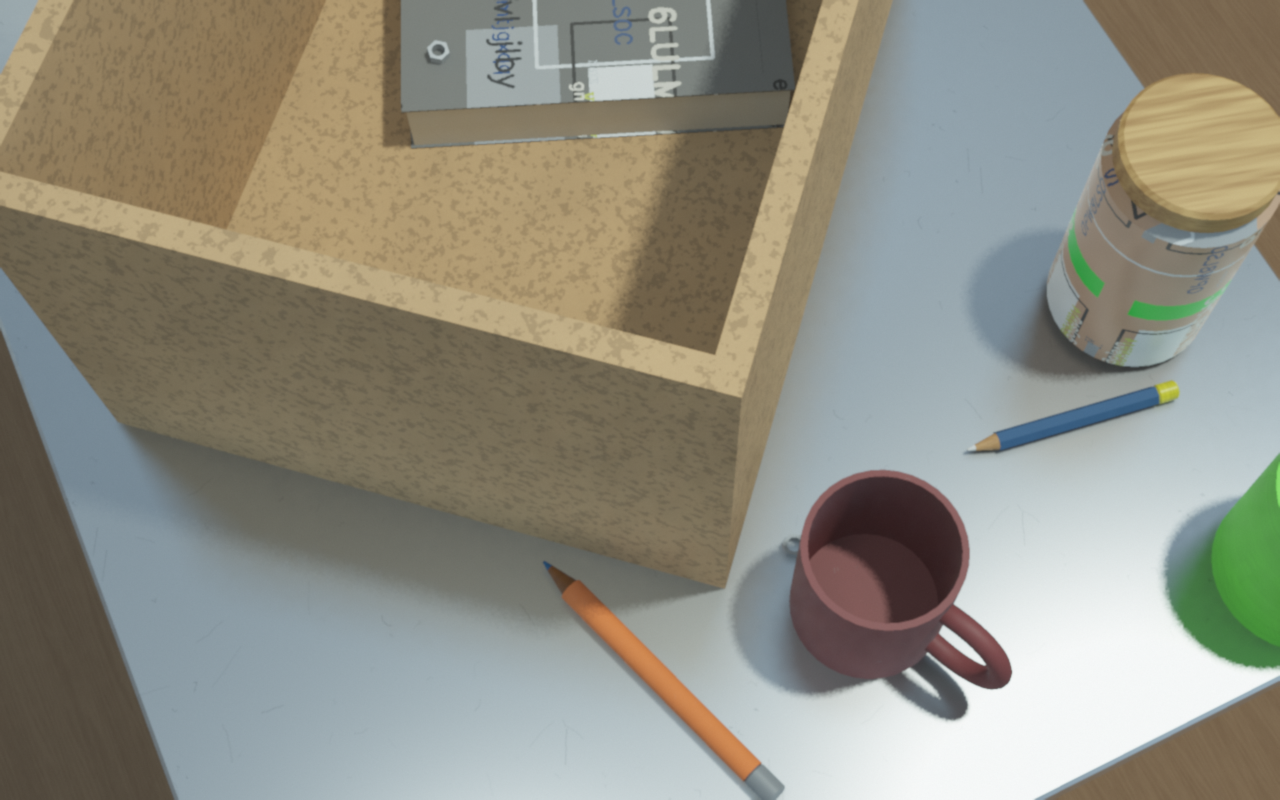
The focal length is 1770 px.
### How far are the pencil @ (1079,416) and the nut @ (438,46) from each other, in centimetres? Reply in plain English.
Approximately 35.9 cm.

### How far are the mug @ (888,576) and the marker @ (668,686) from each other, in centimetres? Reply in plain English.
Approximately 11.3 cm.

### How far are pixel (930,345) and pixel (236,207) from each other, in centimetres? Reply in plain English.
Approximately 35.1 cm.

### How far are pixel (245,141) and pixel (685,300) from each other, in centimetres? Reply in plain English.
Approximately 23.2 cm.

